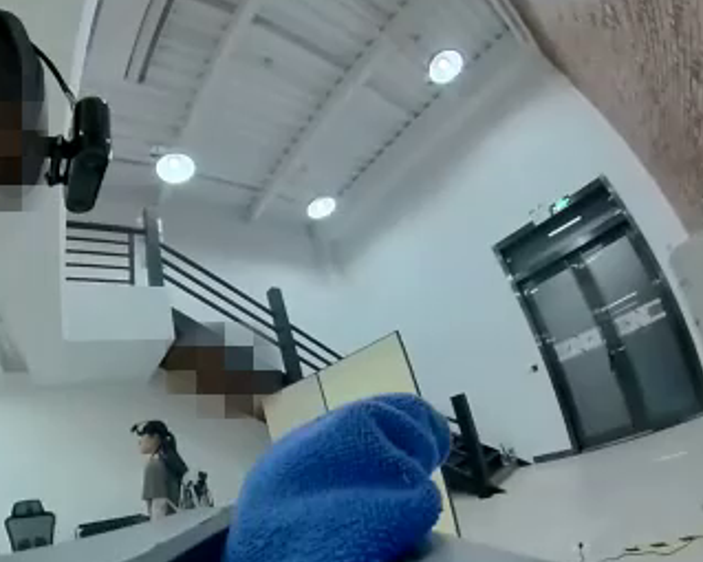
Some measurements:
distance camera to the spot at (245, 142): 5.41 metres
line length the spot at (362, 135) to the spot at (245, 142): 2.12 metres
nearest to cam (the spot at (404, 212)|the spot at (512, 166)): the spot at (512, 166)
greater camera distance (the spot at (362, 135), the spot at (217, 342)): the spot at (362, 135)
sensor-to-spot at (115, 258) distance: 3.17 metres
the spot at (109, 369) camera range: 2.97 metres
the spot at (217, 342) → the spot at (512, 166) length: 4.99 metres
